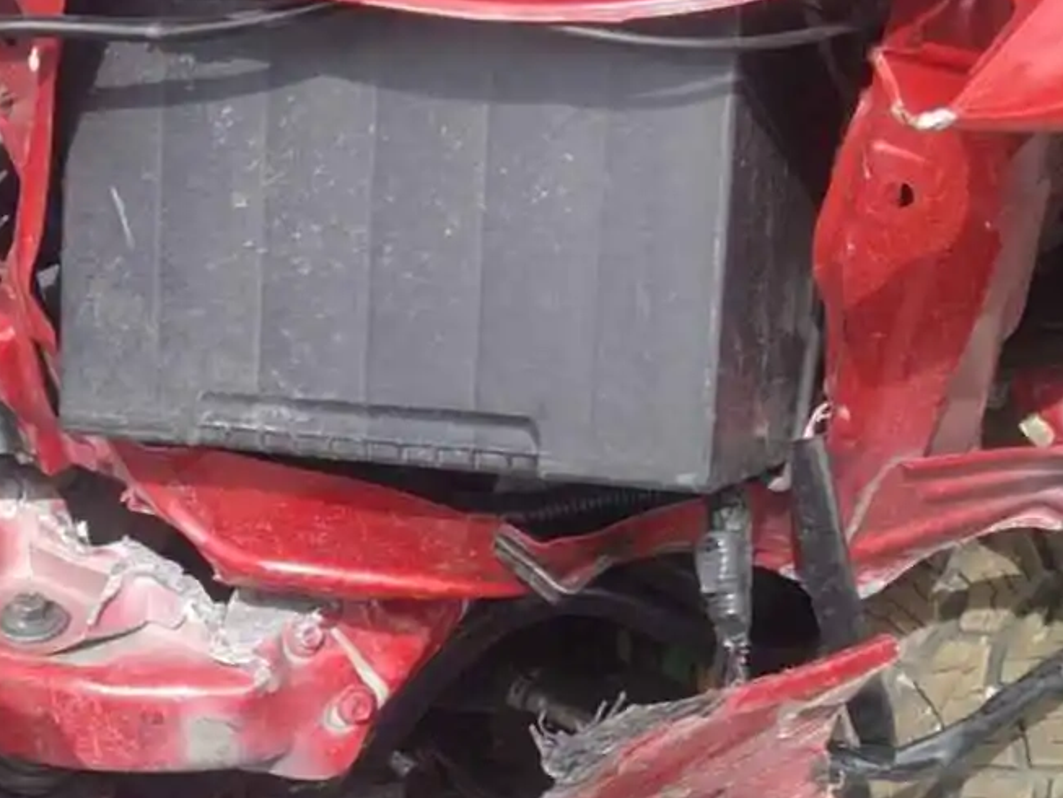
By my estimate, the air filter box near (437, 249) is 117.2 centimeters from the camera.
Judging from the image, the air filter box near (437, 249) is about 28.7 centimeters long.
